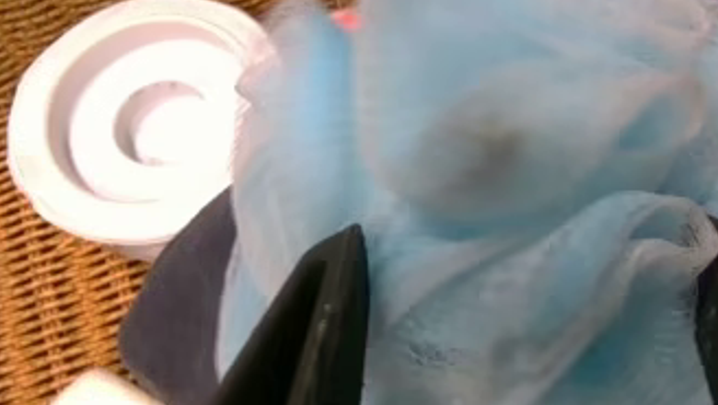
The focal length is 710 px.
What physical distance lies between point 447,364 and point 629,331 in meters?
0.03

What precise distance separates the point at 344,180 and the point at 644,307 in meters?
0.06

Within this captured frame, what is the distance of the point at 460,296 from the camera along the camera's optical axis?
12.3cm

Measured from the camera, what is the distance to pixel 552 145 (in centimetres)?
12.1

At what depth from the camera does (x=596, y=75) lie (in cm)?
12.6

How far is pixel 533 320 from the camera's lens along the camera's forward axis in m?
0.12

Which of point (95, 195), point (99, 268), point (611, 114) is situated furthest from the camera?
point (99, 268)

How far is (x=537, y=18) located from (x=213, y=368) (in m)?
0.14

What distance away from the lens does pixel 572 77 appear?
126mm

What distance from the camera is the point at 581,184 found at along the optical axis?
12.2 cm

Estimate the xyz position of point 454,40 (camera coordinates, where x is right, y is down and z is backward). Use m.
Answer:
(0.018, -0.030, -0.133)

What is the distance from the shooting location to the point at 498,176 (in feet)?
0.40

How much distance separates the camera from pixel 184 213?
0.846 ft

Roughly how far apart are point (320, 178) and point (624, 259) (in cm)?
5.9

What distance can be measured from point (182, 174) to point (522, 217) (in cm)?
17.1

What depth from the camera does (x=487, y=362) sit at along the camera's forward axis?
4.81 inches

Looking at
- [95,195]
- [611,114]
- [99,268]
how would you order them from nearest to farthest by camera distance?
[611,114], [95,195], [99,268]

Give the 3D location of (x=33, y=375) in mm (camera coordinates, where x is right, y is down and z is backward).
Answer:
(-120, 66, -280)

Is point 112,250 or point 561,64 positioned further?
point 112,250

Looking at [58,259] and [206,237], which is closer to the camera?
[206,237]

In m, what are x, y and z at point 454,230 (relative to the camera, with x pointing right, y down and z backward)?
(0.017, 0.005, -0.126)

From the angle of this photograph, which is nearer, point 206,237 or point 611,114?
point 611,114

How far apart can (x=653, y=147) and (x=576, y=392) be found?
0.05 m
